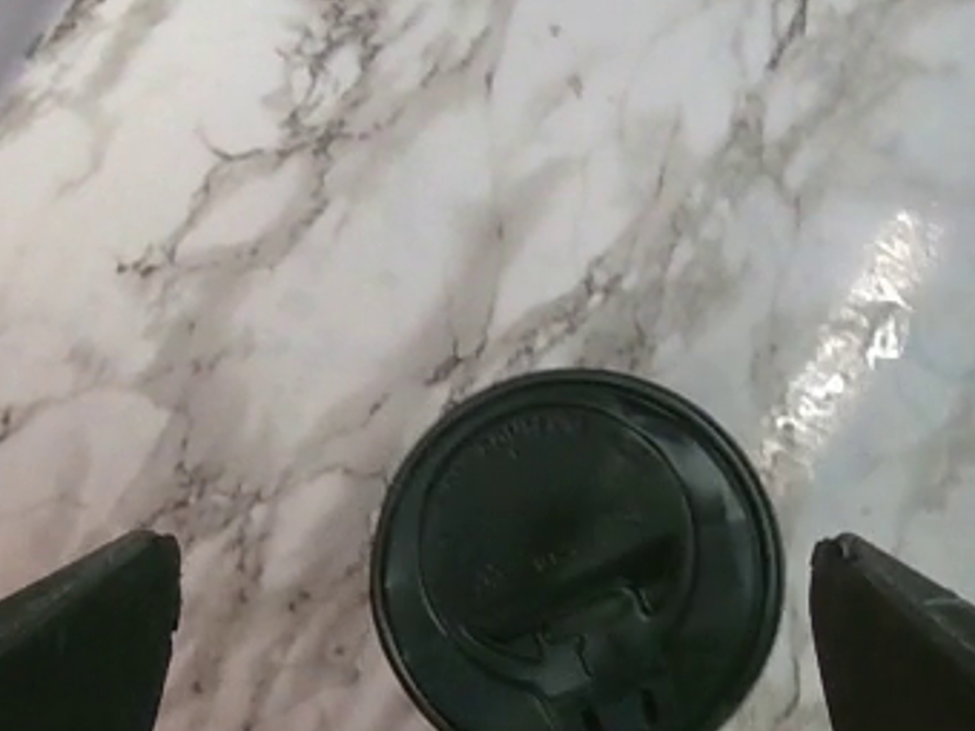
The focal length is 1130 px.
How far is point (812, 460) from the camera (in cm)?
34.6
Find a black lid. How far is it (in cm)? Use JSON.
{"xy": [577, 534], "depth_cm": 23.4}
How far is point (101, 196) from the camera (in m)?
0.399
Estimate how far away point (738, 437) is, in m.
0.350
